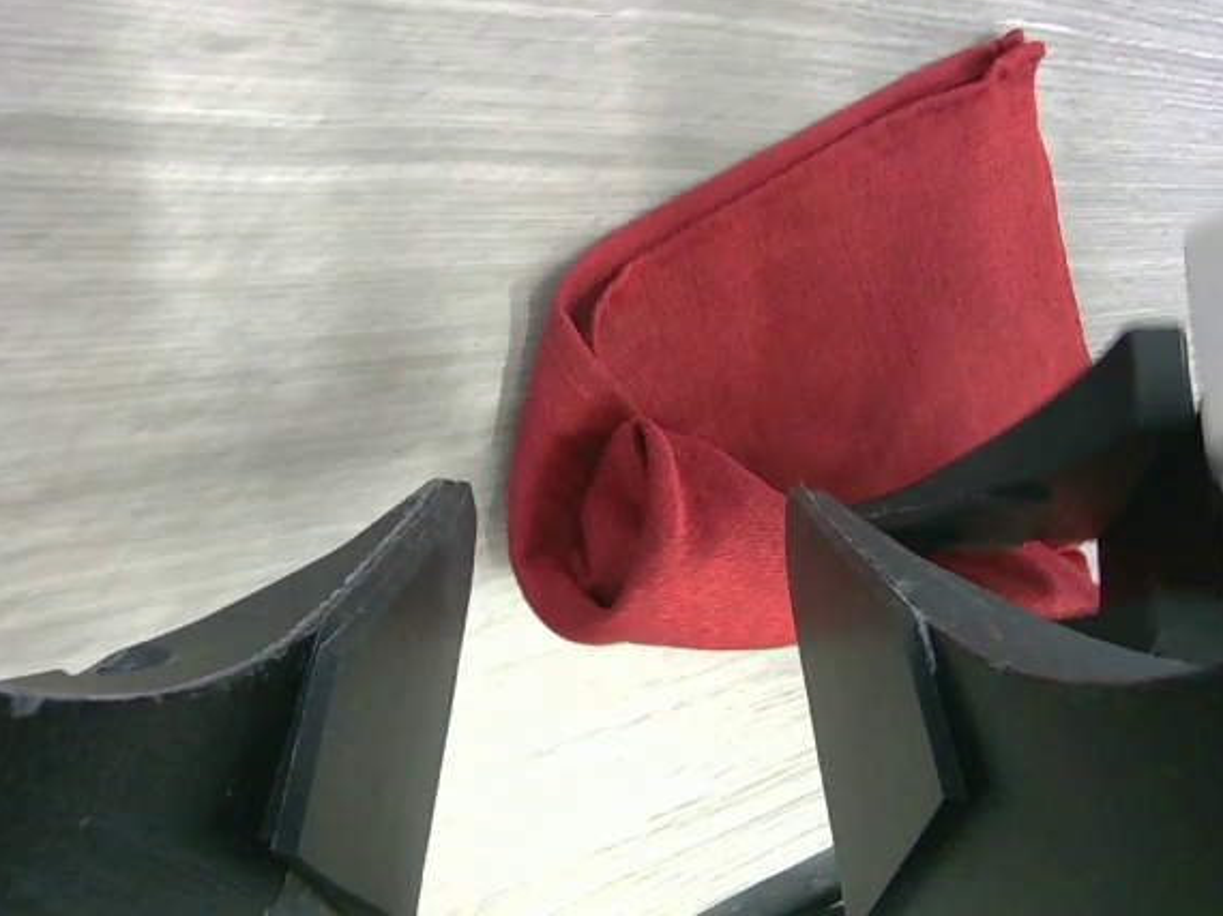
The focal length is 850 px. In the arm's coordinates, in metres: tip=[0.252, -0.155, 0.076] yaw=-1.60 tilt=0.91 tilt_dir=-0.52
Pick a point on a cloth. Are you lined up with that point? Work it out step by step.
Cloth: pixel (848, 309)
Spot straight below the gripper: (491, 455)
Error right in the image ≈ 0.115 m
Error up in the image ≈ 0.035 m
Image right, in the arm's axes = (cos(yaw), sin(yaw)) = (cos(-1.60), sin(-1.60)) = (-0.029, -1.000)
Image up, in the arm's axes = (-sin(yaw), cos(yaw)) = (1.000, -0.029)
Move = error right × image right + error up × image up = 0.115 × (-0.029, -1.000) + 0.035 × (1.000, -0.029) = (0.032, -0.116) m
New position = tip + move = (0.252, -0.155) + (0.032, -0.116) = (0.284, -0.271) m
Distance to move = √(0.032² + (-0.116)²) = 0.120 m
Lined up (within 0.02 m)? 0.120 ≥ 0.02, so no
